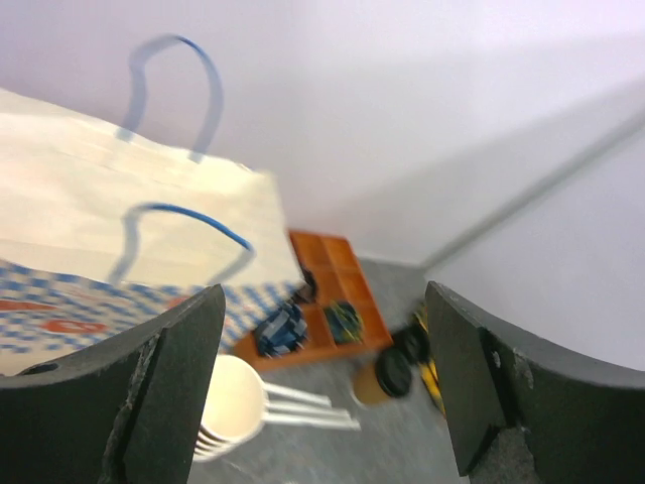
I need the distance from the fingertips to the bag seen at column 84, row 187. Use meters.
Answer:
Distance from the claw tips to the bag seen at column 84, row 187 is estimated at 0.326 m.
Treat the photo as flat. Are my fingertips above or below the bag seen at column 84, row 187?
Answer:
The fingertips appear below the bag seen at column 84, row 187 in the photo.
